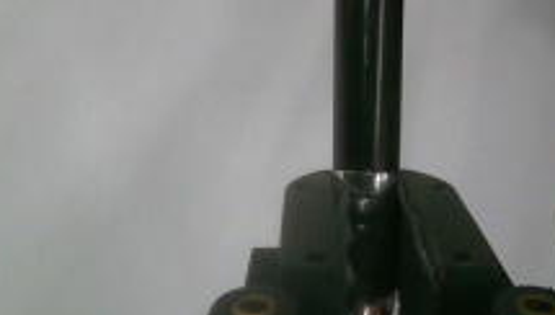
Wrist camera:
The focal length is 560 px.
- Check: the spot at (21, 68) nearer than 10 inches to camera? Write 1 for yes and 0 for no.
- 1
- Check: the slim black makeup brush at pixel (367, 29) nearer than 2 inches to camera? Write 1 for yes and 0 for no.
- 0
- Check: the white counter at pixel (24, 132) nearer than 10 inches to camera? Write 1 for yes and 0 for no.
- 1
